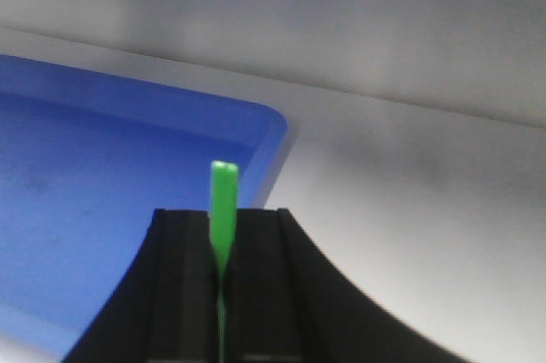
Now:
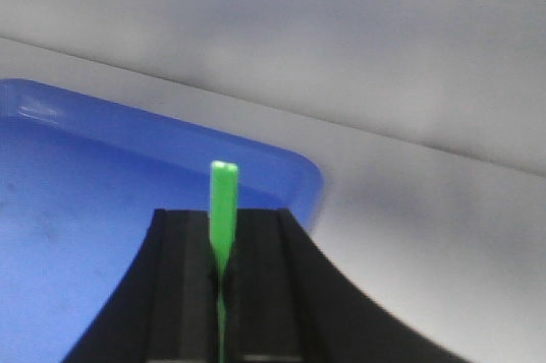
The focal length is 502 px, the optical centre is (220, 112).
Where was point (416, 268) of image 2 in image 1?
[372, 196]
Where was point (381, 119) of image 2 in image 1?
[341, 78]
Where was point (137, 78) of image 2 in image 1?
[110, 53]
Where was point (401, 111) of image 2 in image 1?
[359, 69]
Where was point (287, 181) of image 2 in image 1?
[256, 130]
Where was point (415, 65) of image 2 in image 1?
[368, 25]
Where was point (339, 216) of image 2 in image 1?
[304, 159]
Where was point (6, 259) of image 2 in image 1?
out of view
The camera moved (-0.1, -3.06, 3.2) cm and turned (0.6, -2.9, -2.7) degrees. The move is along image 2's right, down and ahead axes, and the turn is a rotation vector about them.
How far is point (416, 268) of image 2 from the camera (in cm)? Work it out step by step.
Same point in image 1: (372, 196)
Lens distortion: small
With the camera's turn undone = (372, 196) rotated by (-0.6, 2.9, 2.7) degrees = (396, 211)
Shift in y = 211 − 268 = -57 px
Pixels from centre = 211 − 112 = 99 px
Depth = (focal length × move down − pixels from centre × move ahead) ÷ shift = (502 × (-3.06) − 99 × 3.2) ÷ (-57) = (-1536.12 − 316.8) ÷ (-57) = -1852.92 ÷ (-57) = 32.5 cm
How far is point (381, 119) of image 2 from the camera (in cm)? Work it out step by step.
Same point in image 1: (341, 78)
Lens distortion: small
With the camera's turn undone = (341, 78) rotated by (-0.6, 2.9, 2.7) degrees = (370, 89)
Shift in y = 89 − 119 = -30 px
Pixels from centre = 89 − 112 = -23 px
Depth = (focal length × move down − pixels from centre × move ahead) ÷ shift = (502 × (-3.06) − (-23) × 3.2) ÷ (-30) = (-1536.12 − (-73.6)) ÷ (-30) = -1462.52 ÷ (-30) = 48.8 cm
